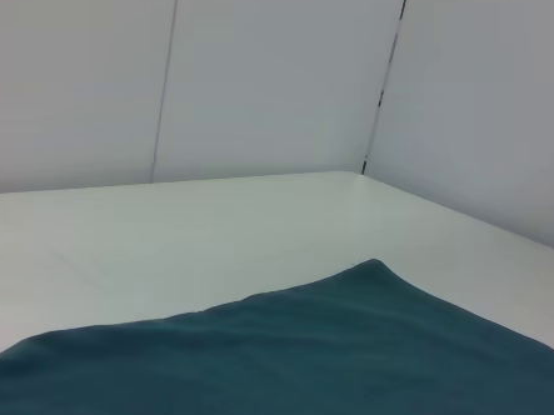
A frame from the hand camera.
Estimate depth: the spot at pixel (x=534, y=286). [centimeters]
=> around 82 cm
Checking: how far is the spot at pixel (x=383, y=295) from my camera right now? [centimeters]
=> around 69 cm
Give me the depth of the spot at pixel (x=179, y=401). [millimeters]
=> around 456 mm
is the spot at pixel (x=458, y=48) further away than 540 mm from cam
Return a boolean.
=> true
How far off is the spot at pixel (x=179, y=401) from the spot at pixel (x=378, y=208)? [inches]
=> around 24 in
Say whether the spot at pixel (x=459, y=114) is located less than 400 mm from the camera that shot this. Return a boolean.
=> false
